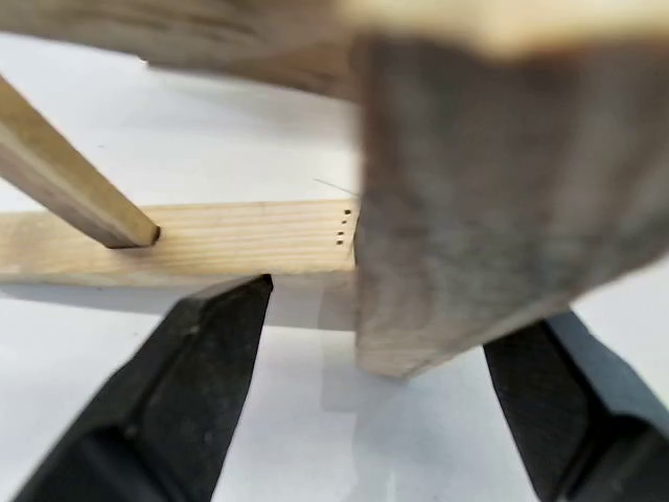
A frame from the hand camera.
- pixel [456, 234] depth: 4.7 cm
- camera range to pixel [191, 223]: 14.4 cm
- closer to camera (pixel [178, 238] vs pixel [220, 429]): pixel [220, 429]
